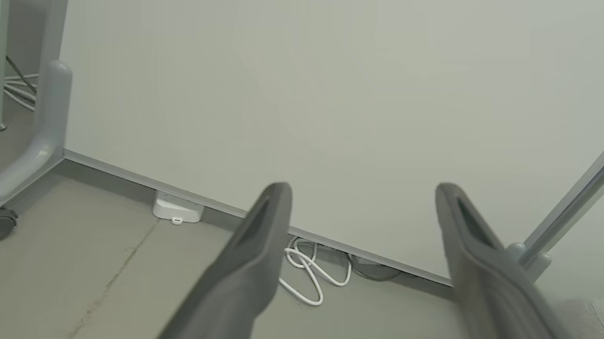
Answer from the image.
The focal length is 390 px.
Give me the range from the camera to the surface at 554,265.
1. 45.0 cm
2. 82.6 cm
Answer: 2. 82.6 cm
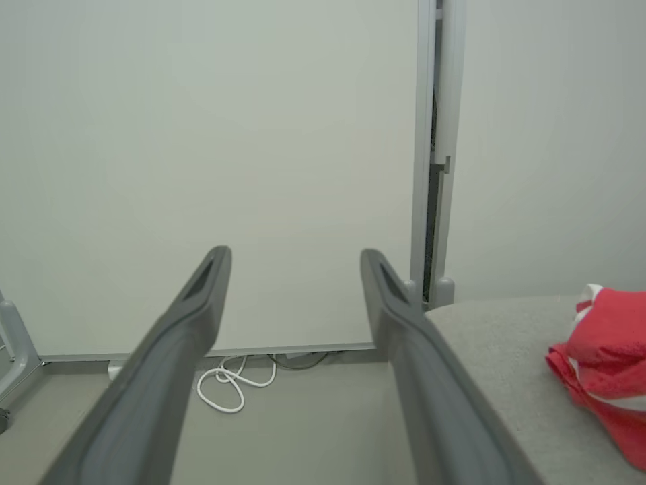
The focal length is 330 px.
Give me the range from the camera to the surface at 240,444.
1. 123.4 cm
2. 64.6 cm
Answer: 2. 64.6 cm
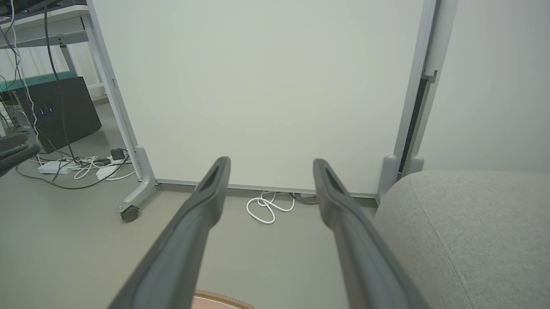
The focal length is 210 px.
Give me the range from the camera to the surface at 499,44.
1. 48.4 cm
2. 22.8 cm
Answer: 1. 48.4 cm
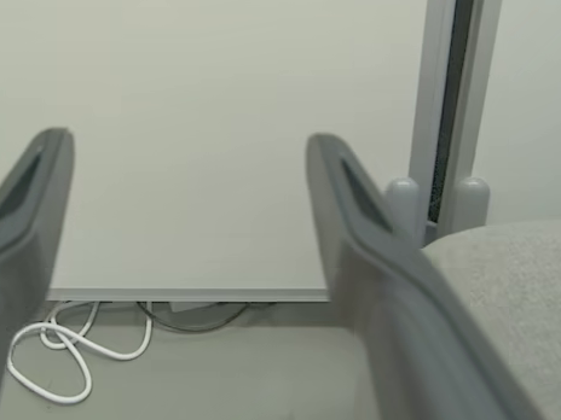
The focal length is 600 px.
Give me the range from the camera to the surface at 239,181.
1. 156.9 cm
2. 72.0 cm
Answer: 2. 72.0 cm
